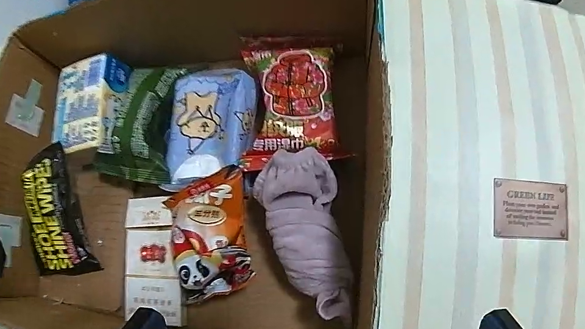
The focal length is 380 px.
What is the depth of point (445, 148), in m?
0.28
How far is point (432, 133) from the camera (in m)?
0.29
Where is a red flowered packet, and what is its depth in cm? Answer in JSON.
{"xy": [292, 69], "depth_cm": 26.4}
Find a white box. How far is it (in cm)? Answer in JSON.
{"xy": [159, 295], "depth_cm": 26.8}
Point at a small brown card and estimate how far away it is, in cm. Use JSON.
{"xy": [529, 209], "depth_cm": 26.9}
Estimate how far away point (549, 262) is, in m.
0.26
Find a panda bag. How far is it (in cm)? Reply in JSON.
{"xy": [210, 253], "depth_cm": 22.8}
